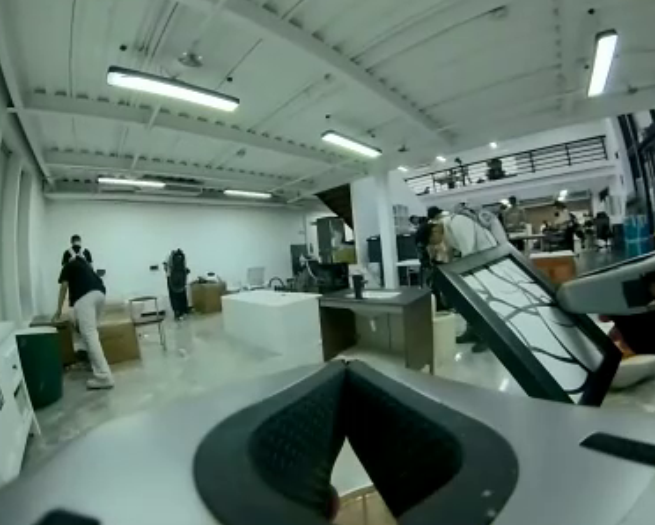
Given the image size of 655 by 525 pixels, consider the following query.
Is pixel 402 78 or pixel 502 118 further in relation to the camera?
pixel 502 118

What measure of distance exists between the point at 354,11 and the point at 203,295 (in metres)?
5.65

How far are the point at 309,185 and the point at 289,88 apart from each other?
9.943 ft

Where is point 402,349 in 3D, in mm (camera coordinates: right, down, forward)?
(643, 768, 2241)

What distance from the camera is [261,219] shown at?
6.17 meters

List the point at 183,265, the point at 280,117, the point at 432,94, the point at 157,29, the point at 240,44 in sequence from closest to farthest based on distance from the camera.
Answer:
the point at 157,29
the point at 240,44
the point at 432,94
the point at 280,117
the point at 183,265

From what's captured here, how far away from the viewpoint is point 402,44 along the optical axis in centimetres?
192.6

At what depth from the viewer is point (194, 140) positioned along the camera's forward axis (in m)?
3.59

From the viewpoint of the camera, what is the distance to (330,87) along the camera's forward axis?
2.60 m

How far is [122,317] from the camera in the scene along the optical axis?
296.0 centimetres

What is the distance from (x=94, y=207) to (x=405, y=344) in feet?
19.32

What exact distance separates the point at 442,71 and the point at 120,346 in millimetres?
4922

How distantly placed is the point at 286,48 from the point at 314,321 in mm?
3023

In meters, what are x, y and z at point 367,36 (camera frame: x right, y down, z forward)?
(0.328, -1.951, 1.824)

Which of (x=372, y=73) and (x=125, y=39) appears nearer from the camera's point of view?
(x=125, y=39)

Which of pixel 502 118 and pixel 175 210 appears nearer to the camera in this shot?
pixel 502 118

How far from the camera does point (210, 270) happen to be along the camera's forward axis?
552.3 centimetres

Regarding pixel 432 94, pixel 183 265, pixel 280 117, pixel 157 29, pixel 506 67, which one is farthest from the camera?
pixel 183 265

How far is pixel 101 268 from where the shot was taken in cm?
438.2

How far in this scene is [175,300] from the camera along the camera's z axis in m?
4.94

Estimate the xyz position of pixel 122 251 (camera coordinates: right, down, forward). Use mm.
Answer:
(-4105, -150, 4648)

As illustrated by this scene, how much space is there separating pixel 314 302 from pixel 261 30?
2.97 m

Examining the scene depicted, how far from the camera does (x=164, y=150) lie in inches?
149.23
